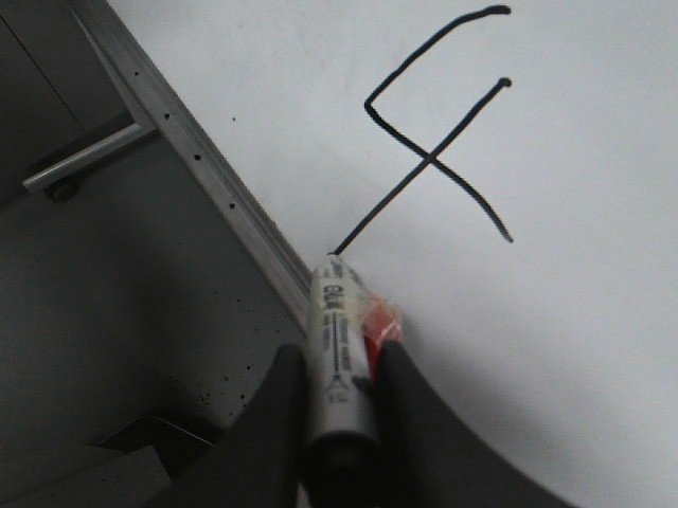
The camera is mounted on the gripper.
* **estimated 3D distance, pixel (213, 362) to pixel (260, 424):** 878 millimeters
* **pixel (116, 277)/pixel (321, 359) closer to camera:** pixel (321, 359)
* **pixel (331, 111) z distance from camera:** 209 millimeters
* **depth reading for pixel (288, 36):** 217 millimeters
